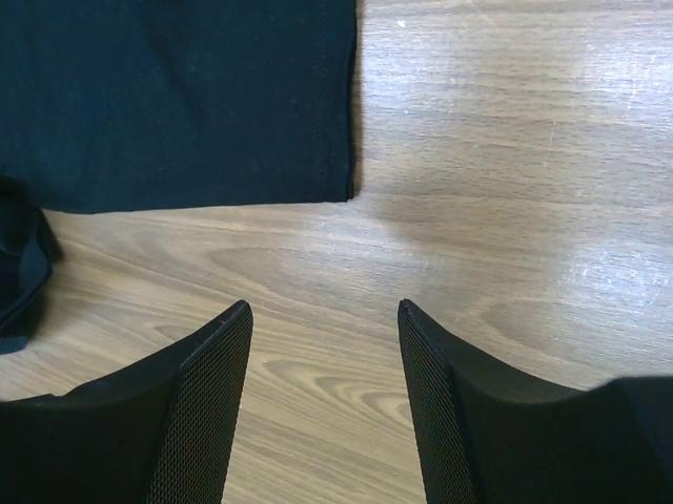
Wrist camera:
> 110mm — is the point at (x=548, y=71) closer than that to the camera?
no
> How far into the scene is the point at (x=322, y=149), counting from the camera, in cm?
19.4cm
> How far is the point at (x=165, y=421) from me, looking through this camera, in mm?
76mm
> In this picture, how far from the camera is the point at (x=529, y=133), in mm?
160mm
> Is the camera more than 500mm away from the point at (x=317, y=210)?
no
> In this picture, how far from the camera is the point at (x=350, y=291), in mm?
216mm
